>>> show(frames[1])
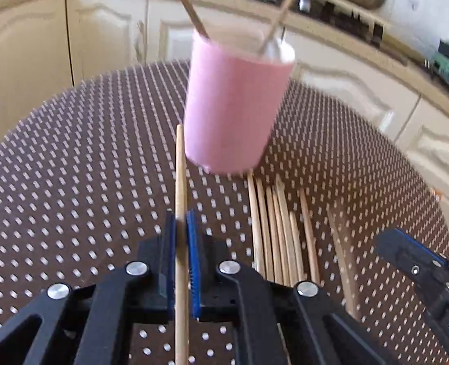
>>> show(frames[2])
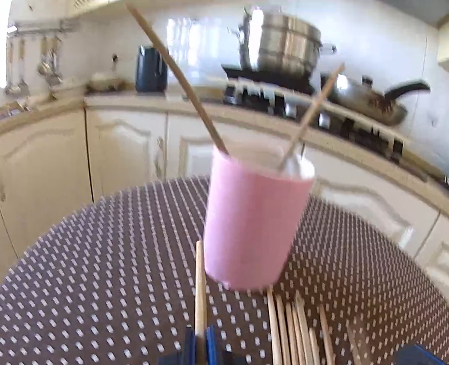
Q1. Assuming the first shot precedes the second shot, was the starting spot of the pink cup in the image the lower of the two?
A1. no

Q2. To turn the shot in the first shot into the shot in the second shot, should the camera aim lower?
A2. no

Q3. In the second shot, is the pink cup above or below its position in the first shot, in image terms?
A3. below

